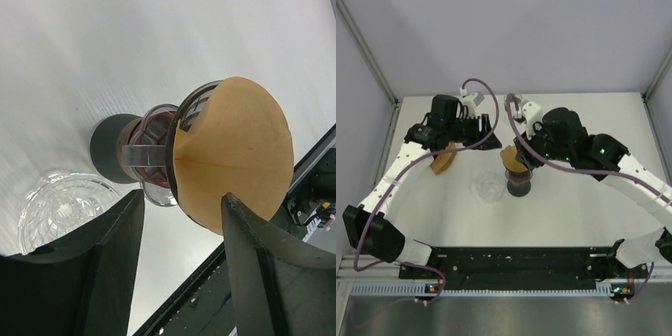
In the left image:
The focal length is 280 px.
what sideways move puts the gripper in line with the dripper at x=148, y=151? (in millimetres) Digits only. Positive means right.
-20
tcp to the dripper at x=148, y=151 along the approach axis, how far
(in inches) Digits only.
1.5
